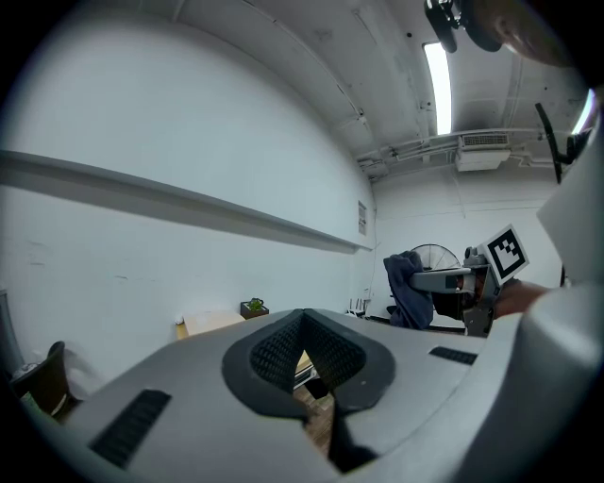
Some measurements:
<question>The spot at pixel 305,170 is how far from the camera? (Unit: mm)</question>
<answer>1284 millimetres.</answer>
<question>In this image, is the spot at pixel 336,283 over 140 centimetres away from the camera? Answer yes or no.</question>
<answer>Yes.</answer>
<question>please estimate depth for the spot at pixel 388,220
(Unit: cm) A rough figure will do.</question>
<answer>265 centimetres.</answer>
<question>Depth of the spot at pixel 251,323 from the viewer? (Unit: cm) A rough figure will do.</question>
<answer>8 centimetres.</answer>
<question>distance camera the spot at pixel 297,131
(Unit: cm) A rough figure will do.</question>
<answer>123 centimetres.</answer>
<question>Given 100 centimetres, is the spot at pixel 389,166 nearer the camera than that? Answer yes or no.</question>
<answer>No.</answer>
